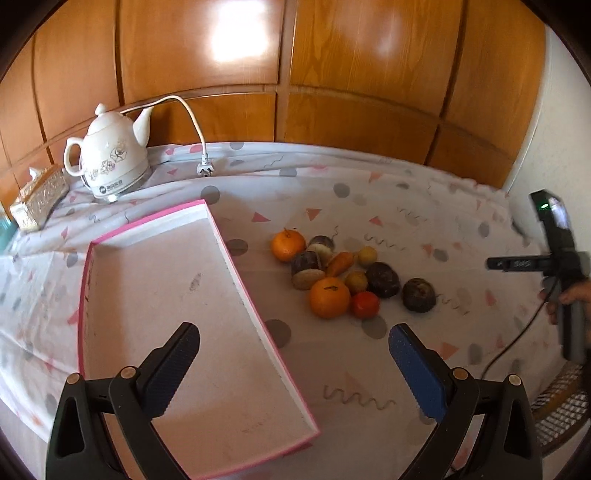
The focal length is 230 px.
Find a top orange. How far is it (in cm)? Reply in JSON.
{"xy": [288, 244], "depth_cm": 25.0}
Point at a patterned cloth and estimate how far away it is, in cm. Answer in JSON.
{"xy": [431, 224], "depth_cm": 36.5}
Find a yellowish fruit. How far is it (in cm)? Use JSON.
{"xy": [355, 280], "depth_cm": 23.6}
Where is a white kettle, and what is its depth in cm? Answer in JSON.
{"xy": [113, 156], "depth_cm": 28.7}
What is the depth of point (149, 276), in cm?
23.0
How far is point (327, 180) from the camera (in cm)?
38.2
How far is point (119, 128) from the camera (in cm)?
27.8
